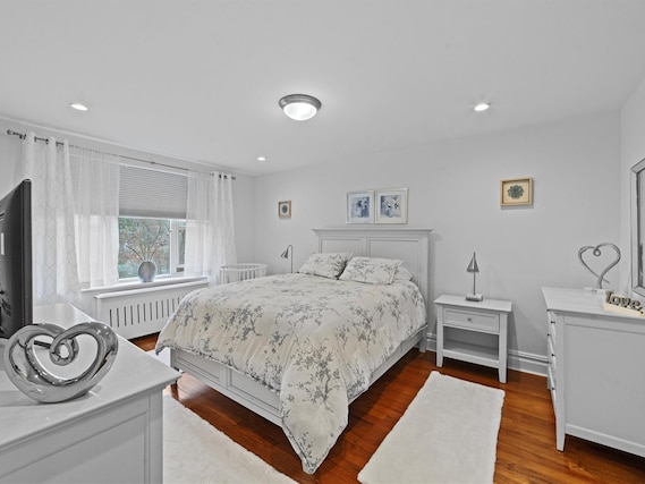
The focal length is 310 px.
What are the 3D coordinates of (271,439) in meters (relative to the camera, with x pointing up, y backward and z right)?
(-1.25, -1.95, -0.32)

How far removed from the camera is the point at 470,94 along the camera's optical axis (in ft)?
7.43

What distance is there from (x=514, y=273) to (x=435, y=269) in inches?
29.8

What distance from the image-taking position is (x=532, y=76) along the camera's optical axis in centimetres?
201

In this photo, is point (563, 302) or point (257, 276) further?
point (257, 276)

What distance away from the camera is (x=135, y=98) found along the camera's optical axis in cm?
238

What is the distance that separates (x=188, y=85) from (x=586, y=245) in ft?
11.4

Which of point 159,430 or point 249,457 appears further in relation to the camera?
point 249,457

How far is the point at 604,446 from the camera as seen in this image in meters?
1.84

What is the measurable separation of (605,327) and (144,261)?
180 inches

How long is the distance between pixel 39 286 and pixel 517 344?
4.71 meters

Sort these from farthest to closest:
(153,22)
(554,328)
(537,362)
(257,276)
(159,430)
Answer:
(257,276), (537,362), (554,328), (153,22), (159,430)

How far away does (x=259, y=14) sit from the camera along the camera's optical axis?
1.50 m

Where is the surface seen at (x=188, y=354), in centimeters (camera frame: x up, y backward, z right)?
(-92, -252, -109)

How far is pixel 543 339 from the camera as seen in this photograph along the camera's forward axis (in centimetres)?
283

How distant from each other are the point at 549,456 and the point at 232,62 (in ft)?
9.96

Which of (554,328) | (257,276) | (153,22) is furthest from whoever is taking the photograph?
(257,276)

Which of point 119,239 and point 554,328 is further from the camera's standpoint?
point 119,239

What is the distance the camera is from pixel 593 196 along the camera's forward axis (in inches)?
102

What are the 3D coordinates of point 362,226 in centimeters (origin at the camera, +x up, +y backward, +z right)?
(21, -401, 52)

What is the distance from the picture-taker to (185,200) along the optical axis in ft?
14.4

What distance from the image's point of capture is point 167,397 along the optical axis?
242 centimetres

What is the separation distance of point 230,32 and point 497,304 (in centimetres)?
301
